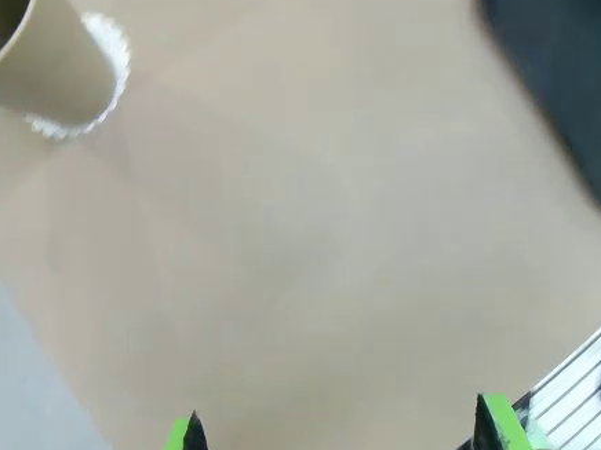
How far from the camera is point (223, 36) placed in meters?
0.354

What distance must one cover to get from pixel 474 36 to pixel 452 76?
41mm

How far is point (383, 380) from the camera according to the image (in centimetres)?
35.1

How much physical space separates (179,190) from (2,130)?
0.164 m

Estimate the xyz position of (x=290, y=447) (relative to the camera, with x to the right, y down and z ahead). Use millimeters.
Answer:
(-10, 166, 347)

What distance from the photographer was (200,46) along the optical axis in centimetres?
35.4

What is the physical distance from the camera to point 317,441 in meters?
0.348

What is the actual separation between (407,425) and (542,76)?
0.975ft

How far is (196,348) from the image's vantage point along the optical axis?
13.71 inches

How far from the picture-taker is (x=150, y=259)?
0.349m

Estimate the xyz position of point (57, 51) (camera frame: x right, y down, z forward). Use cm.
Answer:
(-13.3, -9.4, 23.7)

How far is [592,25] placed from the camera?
0.361 m

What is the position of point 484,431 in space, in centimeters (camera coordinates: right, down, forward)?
(5.0, 5.7, 12.2)

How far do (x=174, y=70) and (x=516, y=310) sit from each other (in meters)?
0.317

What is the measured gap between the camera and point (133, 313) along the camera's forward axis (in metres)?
0.350

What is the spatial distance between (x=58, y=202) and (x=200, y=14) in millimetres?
177

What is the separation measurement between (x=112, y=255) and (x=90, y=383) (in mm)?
101

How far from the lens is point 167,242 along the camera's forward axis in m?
0.350
